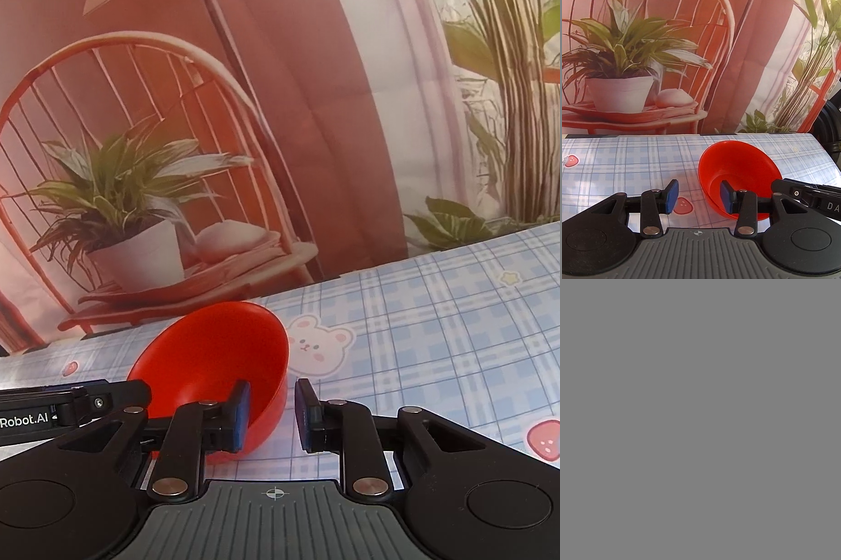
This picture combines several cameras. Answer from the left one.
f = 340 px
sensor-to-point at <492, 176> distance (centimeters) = 33.3
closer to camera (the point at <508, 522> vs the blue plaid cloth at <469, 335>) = point at <508, 522>
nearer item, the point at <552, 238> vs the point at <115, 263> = point at <552, 238>
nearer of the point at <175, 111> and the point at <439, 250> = point at <175, 111>
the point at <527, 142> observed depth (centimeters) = 29.3
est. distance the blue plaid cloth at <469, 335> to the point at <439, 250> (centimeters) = 23.0
